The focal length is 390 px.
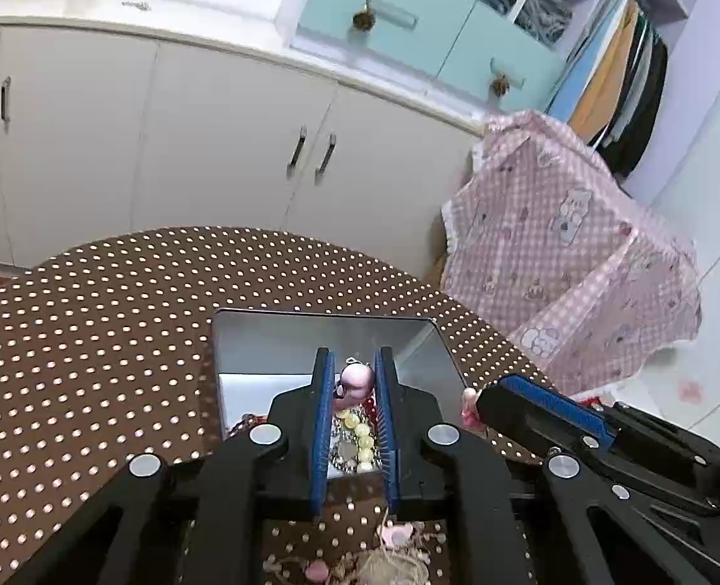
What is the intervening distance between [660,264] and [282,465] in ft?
3.220

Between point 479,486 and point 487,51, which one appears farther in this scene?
point 487,51

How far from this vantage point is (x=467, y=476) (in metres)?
0.067

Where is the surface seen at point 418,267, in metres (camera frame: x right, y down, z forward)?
(0.174, -0.074, 1.174)

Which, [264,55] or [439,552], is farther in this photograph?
[264,55]

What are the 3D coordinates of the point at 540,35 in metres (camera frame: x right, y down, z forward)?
(0.512, -0.707, 0.845)

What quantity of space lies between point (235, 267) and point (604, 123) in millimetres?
1158

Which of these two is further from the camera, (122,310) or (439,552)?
(122,310)

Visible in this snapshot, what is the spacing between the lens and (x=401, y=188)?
951 mm

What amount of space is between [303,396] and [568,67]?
1.180 metres

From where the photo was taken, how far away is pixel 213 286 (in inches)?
11.07

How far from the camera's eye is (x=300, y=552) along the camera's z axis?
0.578 ft

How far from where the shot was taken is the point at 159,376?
0.213 meters

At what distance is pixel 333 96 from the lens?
73.4 cm

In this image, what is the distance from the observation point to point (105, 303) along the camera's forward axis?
8.87 inches

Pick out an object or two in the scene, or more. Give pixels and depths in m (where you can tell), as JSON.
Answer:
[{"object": "pink charm", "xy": [355, 385], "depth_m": 0.124}, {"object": "round brown polka-dot table", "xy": [66, 378], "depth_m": 0.179}, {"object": "pale bead bracelet", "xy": [355, 439]}, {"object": "open metal tin", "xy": [327, 331], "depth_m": 0.226}, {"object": "pink checked cloth", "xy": [574, 264], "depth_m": 0.722}, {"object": "white cabinet", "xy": [130, 137], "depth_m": 0.659}]

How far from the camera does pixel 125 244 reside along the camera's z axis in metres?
0.267

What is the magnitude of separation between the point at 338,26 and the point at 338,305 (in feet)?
2.256
